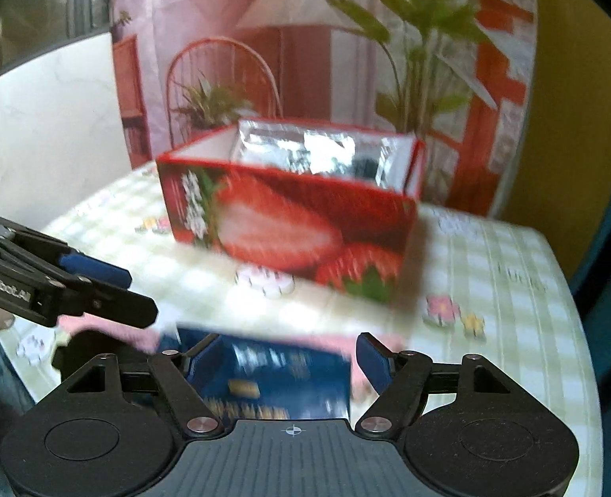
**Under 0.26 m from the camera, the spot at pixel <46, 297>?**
yes

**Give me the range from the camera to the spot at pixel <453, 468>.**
approx. 0.037 m

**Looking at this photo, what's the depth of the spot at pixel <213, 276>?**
approx. 0.345 m

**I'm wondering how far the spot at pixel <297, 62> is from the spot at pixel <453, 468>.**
approx. 0.666 m

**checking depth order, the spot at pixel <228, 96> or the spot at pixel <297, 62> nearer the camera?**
the spot at pixel <297, 62>

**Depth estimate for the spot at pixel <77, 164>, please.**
approx. 0.950 m

